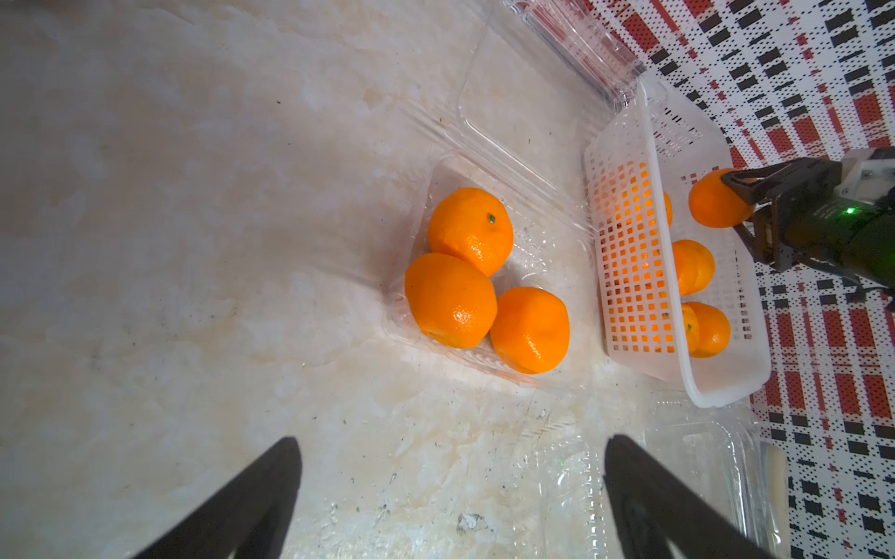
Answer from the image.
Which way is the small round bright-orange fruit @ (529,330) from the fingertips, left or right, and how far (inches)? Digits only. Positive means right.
2.6
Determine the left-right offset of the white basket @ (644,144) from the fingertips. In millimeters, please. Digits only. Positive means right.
209
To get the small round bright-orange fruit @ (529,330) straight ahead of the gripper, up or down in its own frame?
down
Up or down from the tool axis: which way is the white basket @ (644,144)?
up
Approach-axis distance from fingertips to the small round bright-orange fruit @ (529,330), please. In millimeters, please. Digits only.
155
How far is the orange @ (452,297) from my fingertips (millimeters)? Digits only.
128
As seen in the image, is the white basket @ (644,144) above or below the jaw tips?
above
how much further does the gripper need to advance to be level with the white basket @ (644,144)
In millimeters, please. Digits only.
303
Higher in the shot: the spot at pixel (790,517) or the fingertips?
the fingertips
